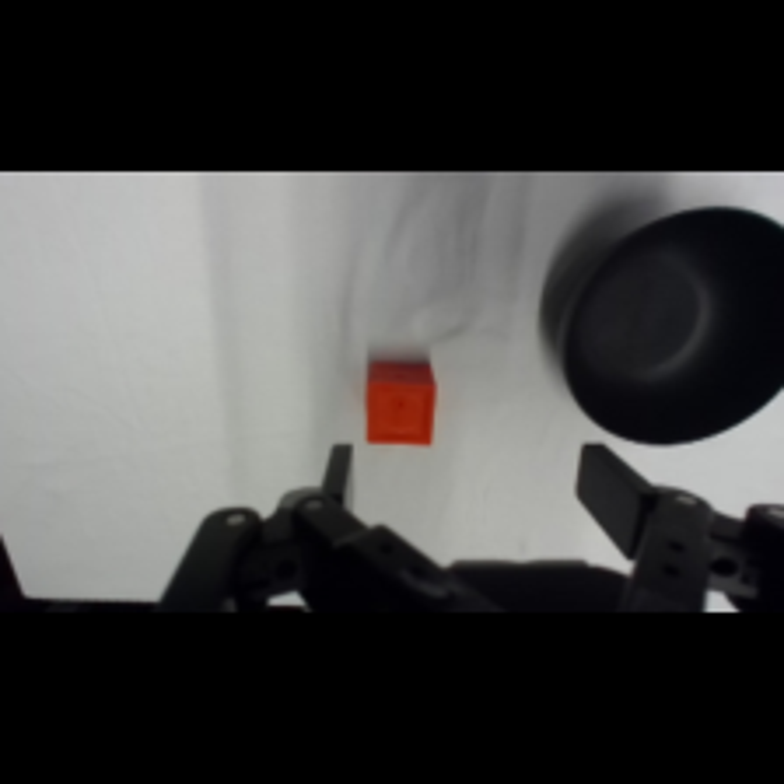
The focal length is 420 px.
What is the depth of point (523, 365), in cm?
38.2
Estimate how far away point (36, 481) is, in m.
0.443
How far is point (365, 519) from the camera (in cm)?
44.9
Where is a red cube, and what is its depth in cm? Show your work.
Position in the image: (400, 397)
Edges: (369, 404), (435, 404)
Span in the image = 435 - 369 = 66 px
True span ~ 5.4 cm
Depth = focal length * true span / span in the image = 420 * 5.4 / 66 = 34.4 cm
